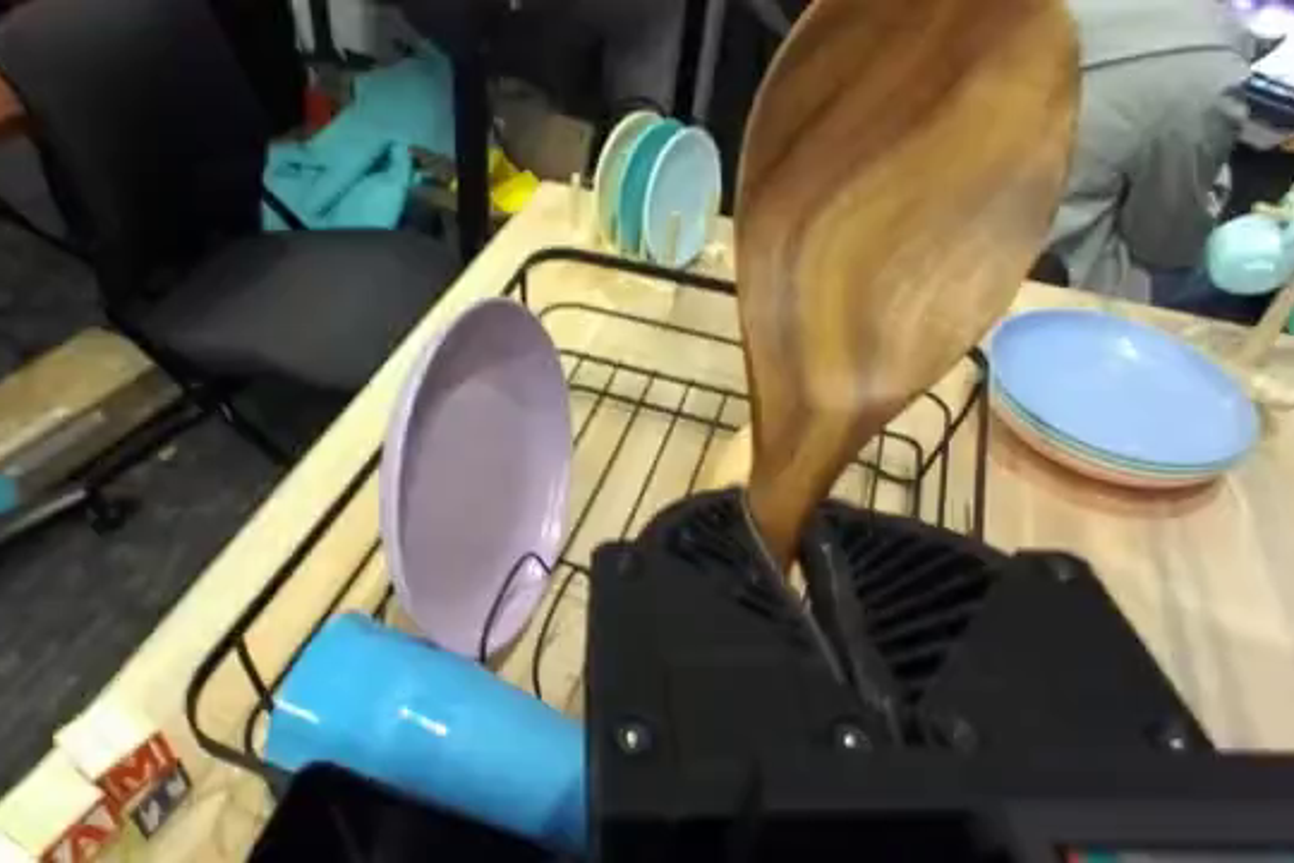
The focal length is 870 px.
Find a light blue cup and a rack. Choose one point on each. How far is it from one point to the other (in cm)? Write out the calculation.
Light blue cup: at (1254, 252), depth: about 63.5 cm
Rack: at (657, 415), depth: about 62.0 cm
Gap across the image: about 45.2 cm
Depth gap = 63.5 - 62.0 = 1.5 cm
Distance = sqrt(gap across the image^2 + depth gap^2) = sqrt(45.2^2 + 1.5^2) = 45.2 cm
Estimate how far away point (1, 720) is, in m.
1.316
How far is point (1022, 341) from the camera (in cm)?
65.8
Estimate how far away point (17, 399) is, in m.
1.617
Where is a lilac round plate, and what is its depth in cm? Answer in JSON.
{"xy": [475, 444], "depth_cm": 45.3}
